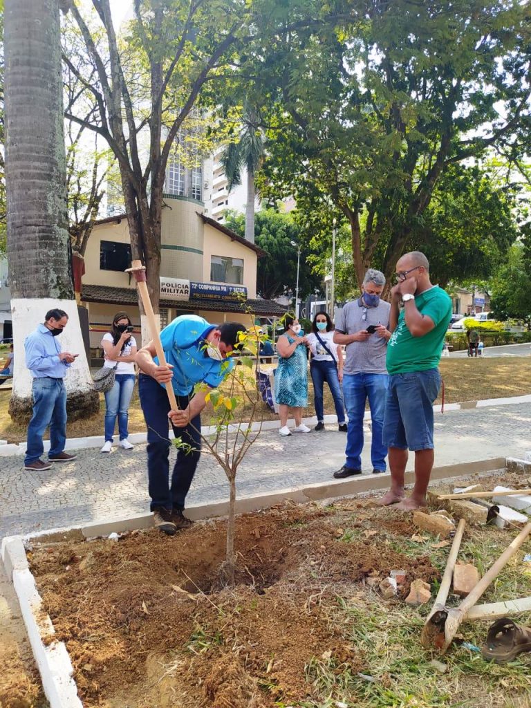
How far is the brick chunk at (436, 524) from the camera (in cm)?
338.1
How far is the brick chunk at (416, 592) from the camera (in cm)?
257.0
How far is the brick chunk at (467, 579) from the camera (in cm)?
259.0
